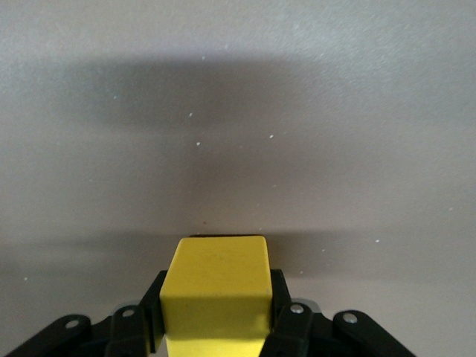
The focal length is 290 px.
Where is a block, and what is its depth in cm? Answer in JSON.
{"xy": [217, 291], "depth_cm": 12.6}
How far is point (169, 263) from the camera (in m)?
0.183
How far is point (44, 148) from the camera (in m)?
0.161
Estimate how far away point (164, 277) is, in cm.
14.8
